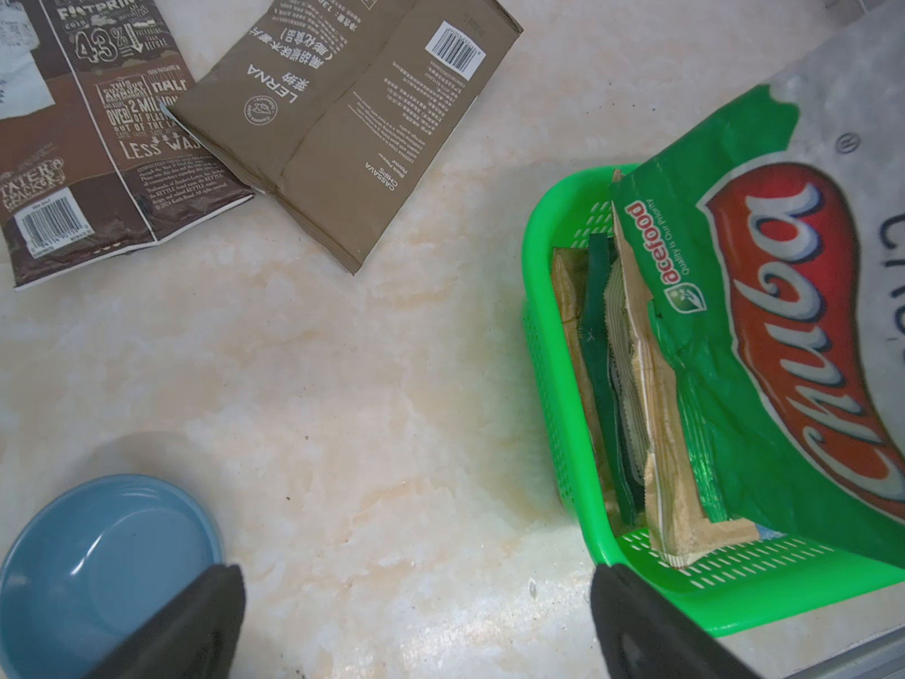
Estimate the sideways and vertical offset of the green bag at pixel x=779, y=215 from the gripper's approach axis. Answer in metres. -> Move the gripper 0.151 metres right and 0.067 metres up.
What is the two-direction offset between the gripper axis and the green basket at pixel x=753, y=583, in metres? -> Go 0.200 metres right and 0.119 metres down.
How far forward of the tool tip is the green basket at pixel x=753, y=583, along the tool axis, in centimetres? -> Something like 7.6 centimetres.
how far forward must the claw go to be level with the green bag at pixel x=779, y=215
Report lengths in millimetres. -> Around 98 millimetres to go.
